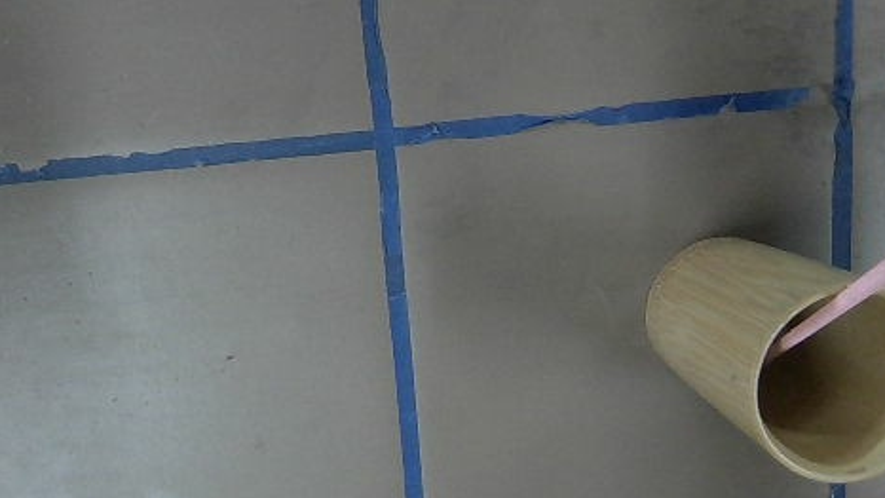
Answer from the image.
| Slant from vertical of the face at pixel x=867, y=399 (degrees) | 5 |
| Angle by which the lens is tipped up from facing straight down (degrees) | 11 |
